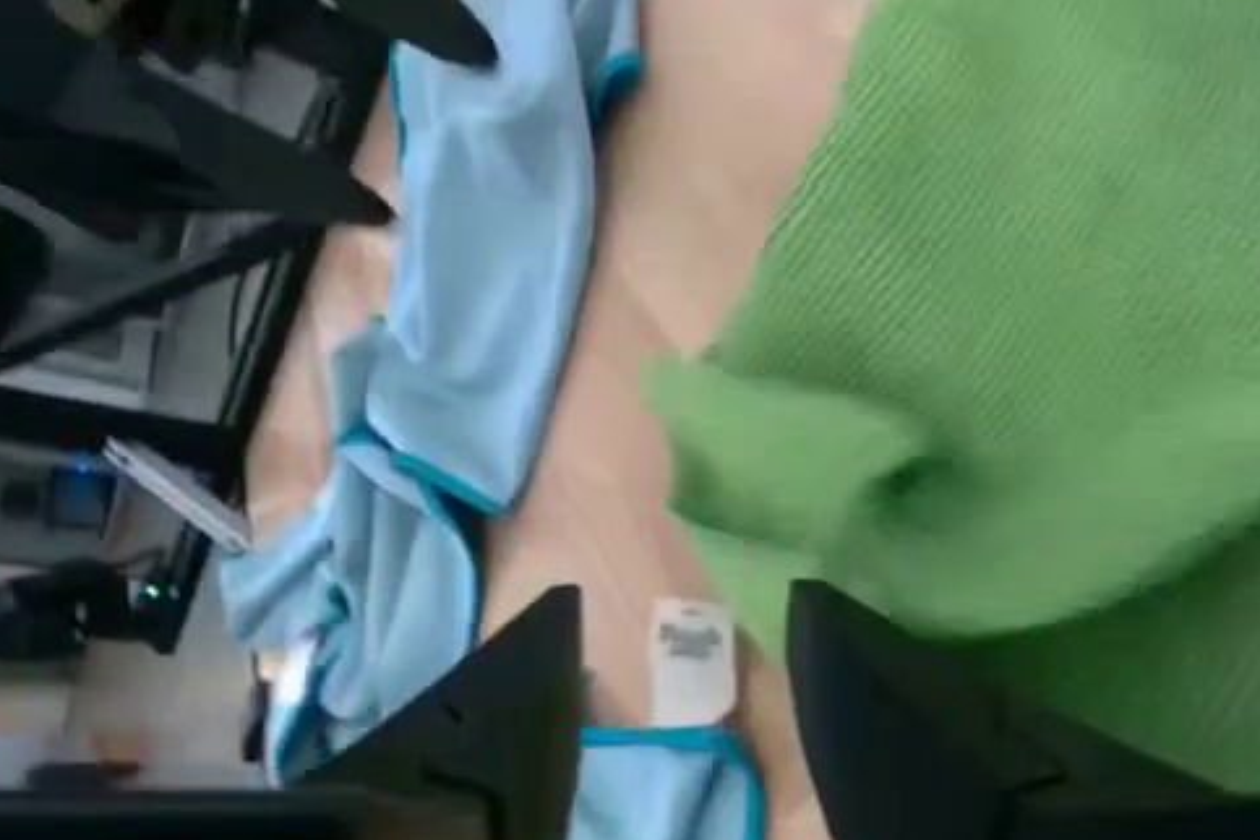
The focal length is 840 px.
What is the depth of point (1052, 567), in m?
0.14
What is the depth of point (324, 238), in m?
0.65
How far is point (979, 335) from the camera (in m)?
0.15
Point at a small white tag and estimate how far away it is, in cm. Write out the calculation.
Location: (692, 661)
Edge pixels: (692, 601), (692, 726)
Apparent size = 726 - 601 = 125 px
True size ≈ 3.3 cm
Depth = focal length * true size / apparent size = 840 * 3.3 / 125 = 22.2 cm
